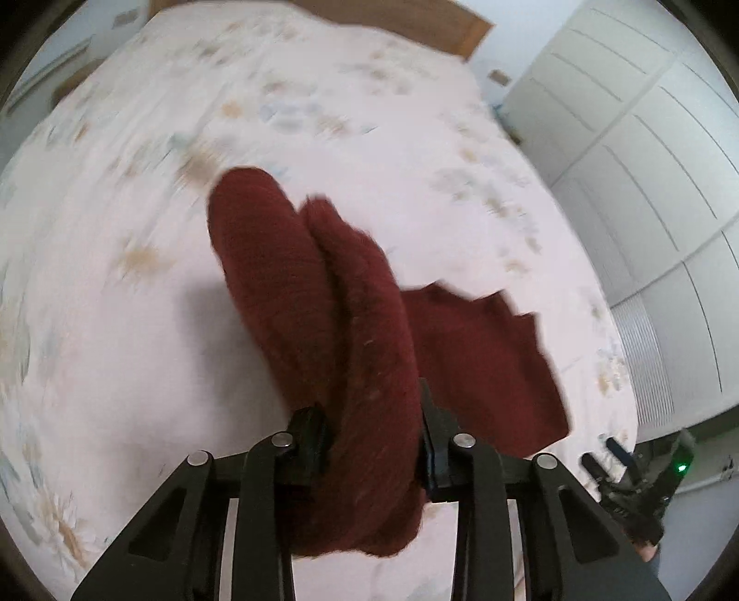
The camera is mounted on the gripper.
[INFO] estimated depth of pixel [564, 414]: 316 millimeters
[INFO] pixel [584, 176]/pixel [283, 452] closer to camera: pixel [283, 452]
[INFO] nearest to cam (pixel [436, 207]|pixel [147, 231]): pixel [147, 231]
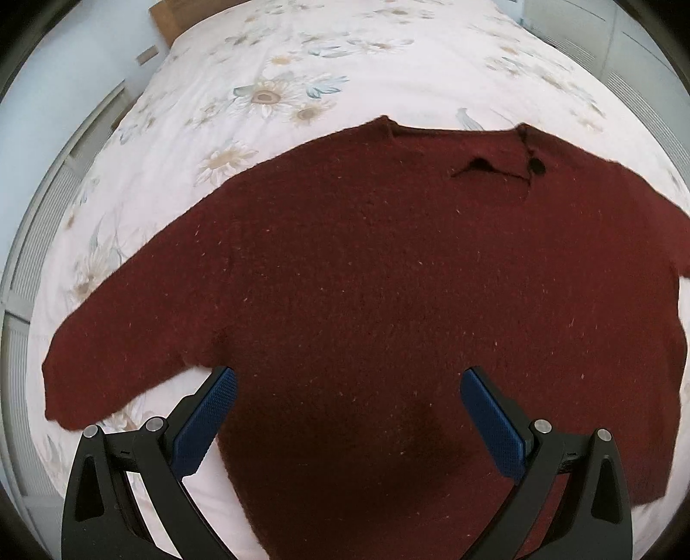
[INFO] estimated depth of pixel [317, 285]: 192 millimeters
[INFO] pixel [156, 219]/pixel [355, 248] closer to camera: pixel [355, 248]
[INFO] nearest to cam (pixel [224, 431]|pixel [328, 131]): pixel [224, 431]
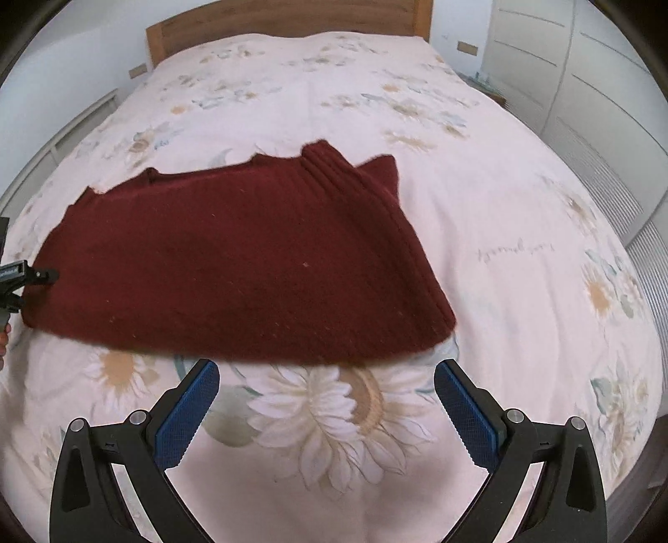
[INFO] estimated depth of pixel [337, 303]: 185 millimeters
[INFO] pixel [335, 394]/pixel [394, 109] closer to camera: pixel [335, 394]
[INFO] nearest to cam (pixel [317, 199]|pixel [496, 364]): pixel [496, 364]
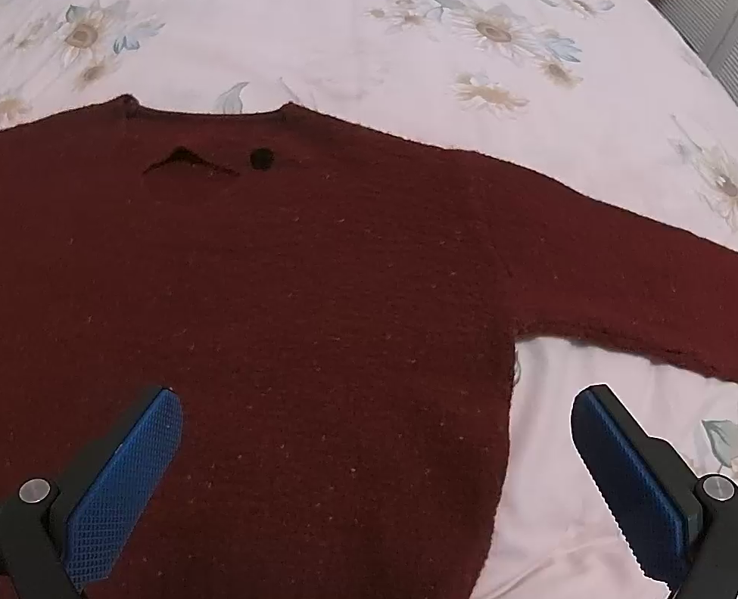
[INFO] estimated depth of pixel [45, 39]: 466 millimeters
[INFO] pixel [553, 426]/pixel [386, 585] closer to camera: pixel [386, 585]
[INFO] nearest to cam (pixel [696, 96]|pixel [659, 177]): pixel [659, 177]
